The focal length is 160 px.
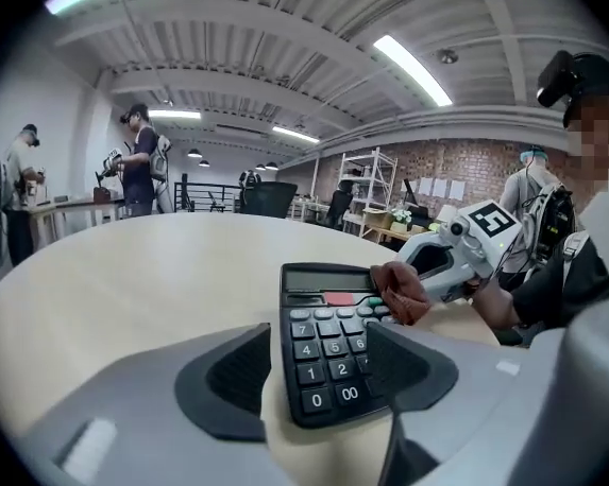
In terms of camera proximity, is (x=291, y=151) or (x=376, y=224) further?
(x=291, y=151)

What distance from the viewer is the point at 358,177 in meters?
2.730

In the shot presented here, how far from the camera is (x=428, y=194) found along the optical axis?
2.264 m

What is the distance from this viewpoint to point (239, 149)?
498.2 centimetres

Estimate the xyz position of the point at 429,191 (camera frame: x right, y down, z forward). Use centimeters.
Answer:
(215.1, -91.4, 224.5)

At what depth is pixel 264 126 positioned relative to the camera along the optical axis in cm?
391.5

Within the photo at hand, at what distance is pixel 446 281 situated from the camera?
142mm

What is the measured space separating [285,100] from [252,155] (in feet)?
10.017

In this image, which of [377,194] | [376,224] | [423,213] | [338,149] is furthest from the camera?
[338,149]

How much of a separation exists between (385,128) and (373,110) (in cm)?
48.9

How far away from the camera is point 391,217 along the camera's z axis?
3.904 feet

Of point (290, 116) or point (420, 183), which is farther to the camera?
point (290, 116)

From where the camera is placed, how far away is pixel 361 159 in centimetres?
290.9

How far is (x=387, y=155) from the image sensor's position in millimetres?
2947

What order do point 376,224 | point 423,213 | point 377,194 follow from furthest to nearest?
point 377,194 → point 423,213 → point 376,224

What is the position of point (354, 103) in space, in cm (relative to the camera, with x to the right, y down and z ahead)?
(97.2, -287.9, 258.1)

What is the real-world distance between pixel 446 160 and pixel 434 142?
44.6cm

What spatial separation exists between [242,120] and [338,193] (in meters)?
3.632

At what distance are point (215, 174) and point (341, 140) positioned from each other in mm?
4353

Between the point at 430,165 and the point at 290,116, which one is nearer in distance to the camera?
the point at 430,165

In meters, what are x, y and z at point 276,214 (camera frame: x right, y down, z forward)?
(-0.228, -0.232, 1.302)

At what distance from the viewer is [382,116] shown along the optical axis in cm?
274.4

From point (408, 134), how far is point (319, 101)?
1.939m
